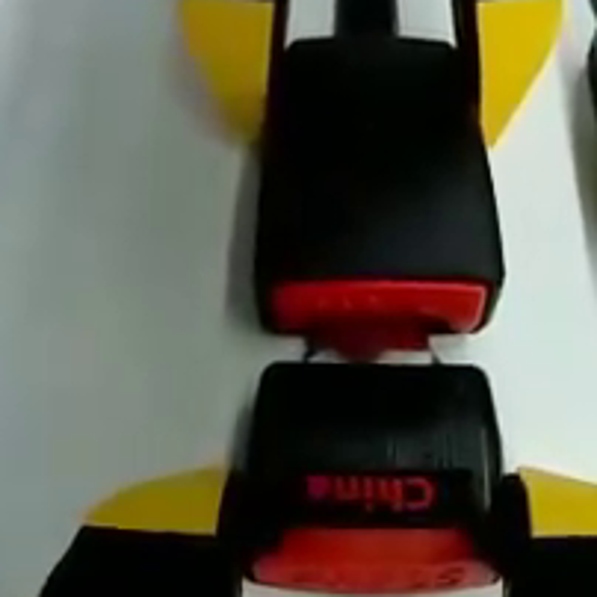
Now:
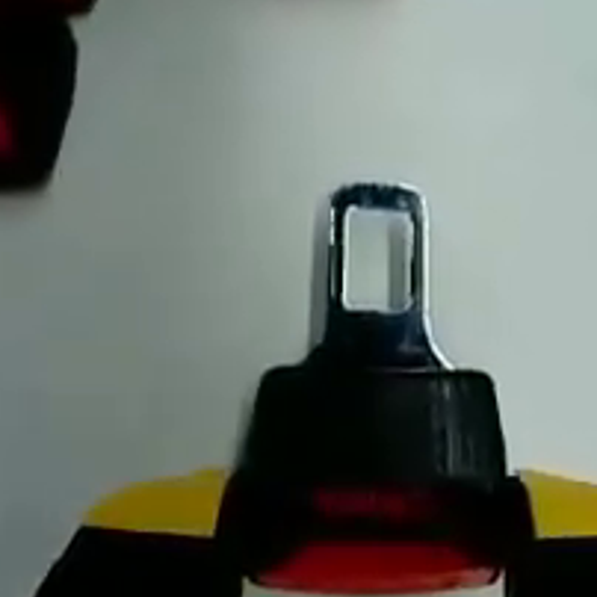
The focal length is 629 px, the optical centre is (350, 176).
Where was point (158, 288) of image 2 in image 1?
out of view
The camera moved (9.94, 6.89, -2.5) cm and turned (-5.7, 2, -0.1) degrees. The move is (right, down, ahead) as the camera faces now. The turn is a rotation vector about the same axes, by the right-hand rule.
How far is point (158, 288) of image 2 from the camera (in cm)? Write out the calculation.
In image 1: out of view, so can't triangulate
Depth ≈ 15.2 cm
